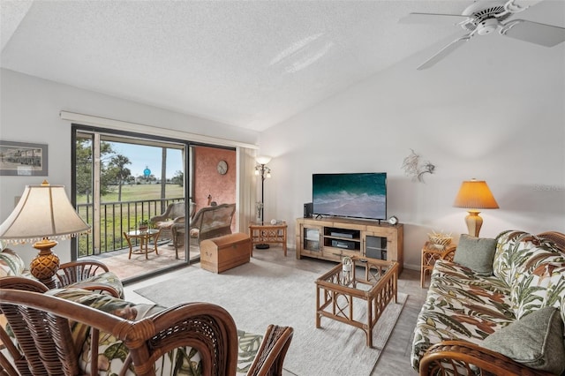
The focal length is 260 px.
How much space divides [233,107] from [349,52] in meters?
1.79

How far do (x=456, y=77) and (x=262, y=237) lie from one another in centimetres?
358

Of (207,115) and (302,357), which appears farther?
(207,115)

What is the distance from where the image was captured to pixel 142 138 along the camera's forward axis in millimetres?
3314

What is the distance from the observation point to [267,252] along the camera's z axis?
4.45m

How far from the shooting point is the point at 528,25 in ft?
5.77

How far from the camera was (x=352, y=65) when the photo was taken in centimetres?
355

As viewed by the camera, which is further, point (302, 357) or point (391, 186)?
point (391, 186)

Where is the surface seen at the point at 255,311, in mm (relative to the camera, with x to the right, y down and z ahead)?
(-259, 1184, 2492)

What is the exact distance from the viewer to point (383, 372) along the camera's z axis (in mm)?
1720

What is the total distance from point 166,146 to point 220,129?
2.96 ft

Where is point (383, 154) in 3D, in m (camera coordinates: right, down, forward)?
(1.49, -0.49, 3.83)

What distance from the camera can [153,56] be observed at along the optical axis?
2553mm

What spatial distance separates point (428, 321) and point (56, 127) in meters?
3.60

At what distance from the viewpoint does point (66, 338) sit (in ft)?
2.18

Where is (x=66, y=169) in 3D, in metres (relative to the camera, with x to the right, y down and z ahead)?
(-2.23, -0.20, 2.68)

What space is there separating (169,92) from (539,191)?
441 cm

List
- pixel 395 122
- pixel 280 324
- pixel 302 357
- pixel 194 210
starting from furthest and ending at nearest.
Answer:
pixel 194 210 → pixel 395 122 → pixel 280 324 → pixel 302 357

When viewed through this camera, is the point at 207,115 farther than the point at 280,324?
Yes

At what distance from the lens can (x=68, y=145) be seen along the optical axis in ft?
8.77

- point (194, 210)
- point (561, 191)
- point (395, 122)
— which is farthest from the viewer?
point (194, 210)

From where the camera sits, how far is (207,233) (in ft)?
13.6

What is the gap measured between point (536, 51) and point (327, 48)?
2.30 m
